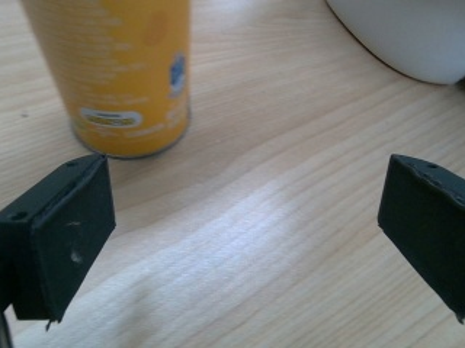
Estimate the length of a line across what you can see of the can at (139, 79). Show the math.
Physical span ≈ 5.9 cm
Opposite edges: (54, 79), (188, 79)
Span in the image = 188 - 54 = 134 px
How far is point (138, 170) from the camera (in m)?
0.167
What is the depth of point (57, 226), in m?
0.070
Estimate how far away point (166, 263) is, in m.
0.141
